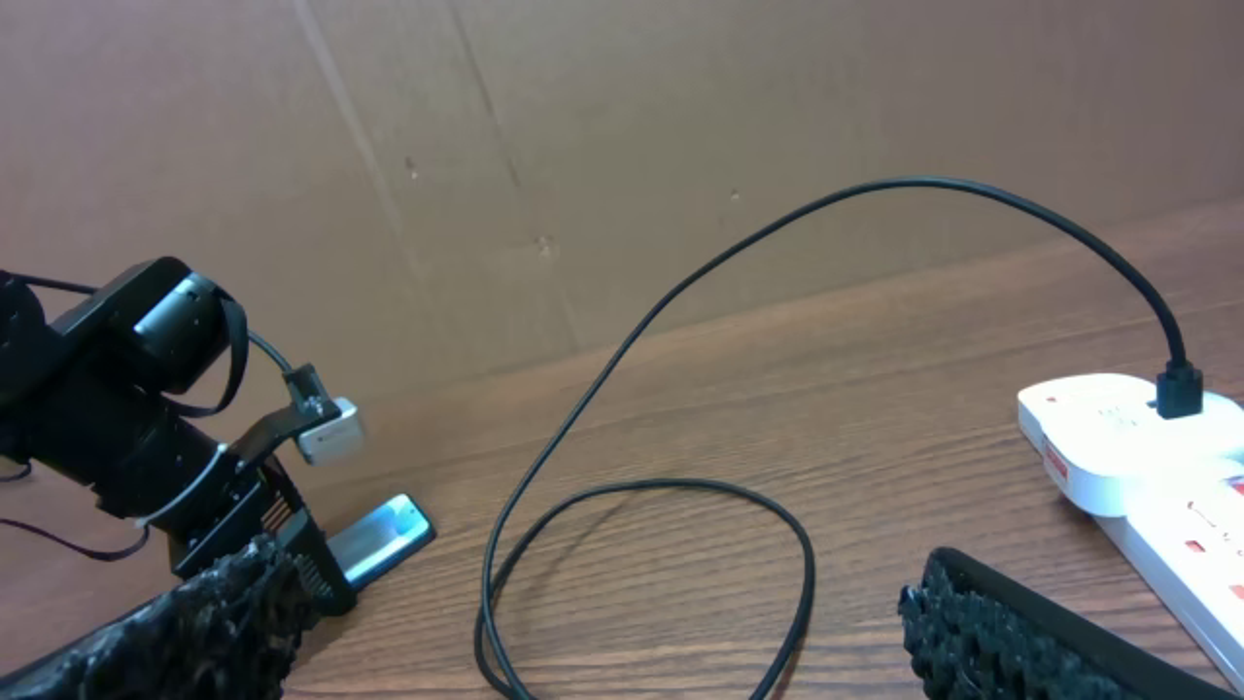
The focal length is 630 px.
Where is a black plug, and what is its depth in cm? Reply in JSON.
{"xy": [1180, 382], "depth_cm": 26.9}
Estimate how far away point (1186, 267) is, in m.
0.45
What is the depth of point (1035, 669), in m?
0.07
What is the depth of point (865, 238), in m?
0.58
